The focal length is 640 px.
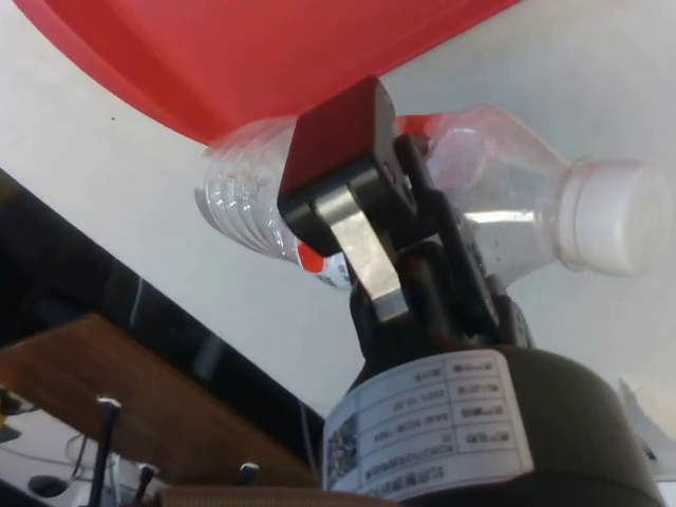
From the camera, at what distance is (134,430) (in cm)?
110.3

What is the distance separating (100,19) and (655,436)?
63.4cm

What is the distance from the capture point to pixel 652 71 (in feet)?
1.217

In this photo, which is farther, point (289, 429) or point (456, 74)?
point (289, 429)

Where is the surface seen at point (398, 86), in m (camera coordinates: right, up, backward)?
(0.038, 0.116, -0.418)

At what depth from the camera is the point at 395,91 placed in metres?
0.422

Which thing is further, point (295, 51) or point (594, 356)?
point (594, 356)

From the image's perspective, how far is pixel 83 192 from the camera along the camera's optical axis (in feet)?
1.907

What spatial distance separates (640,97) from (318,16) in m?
0.198

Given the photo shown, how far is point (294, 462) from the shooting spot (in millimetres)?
1047

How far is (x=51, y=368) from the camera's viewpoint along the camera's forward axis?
0.992 m

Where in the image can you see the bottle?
[496, 181]

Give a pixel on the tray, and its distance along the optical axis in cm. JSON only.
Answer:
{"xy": [243, 53], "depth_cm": 42.4}

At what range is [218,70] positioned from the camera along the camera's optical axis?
1.441ft

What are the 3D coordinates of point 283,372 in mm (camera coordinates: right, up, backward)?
(-65, -125, -749)

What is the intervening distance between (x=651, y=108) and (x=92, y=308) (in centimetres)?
72.6

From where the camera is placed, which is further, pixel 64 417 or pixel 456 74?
pixel 64 417

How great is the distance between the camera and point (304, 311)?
0.642 metres

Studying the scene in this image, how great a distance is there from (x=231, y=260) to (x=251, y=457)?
0.566 meters
